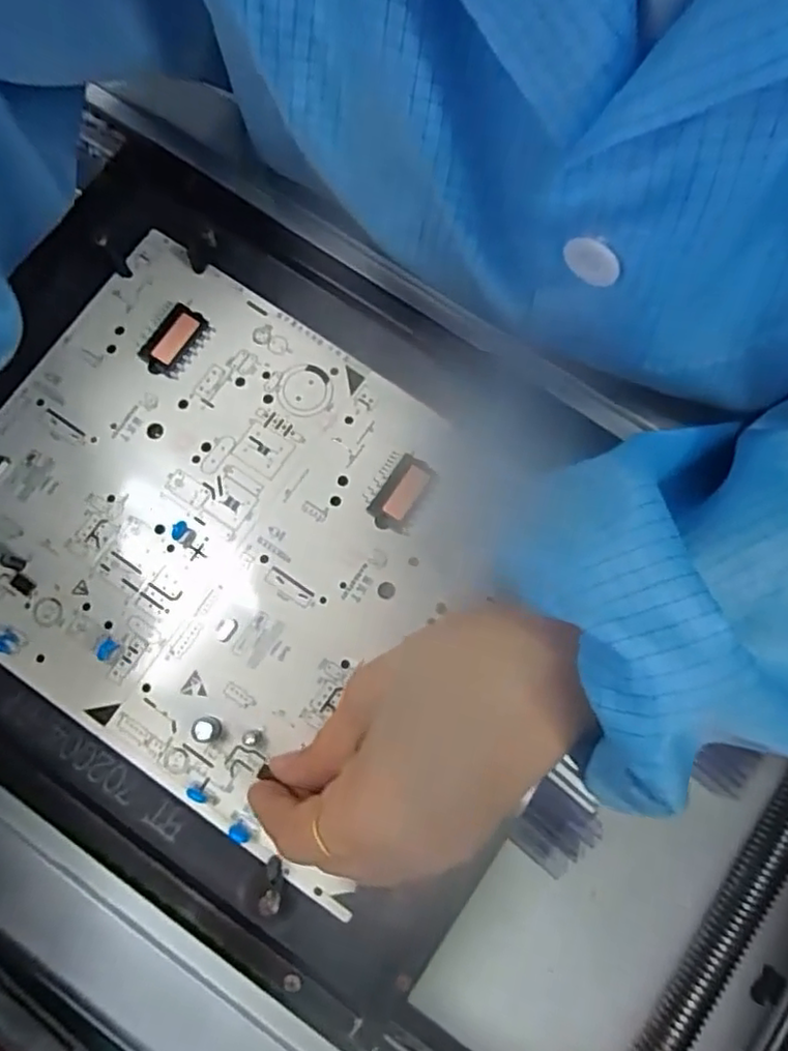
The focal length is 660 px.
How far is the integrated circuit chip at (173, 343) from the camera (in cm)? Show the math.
Edge pixels: (197, 311), (148, 370)
Real span ~ 3.6 cm
Span in pixels = sqrt((197 - 148)**2 + (370 - 311)**2) = 77 px
Distance from the camera = focal length * real span / span in pixels = 660 * 3.6 / 77 = 30.9 cm
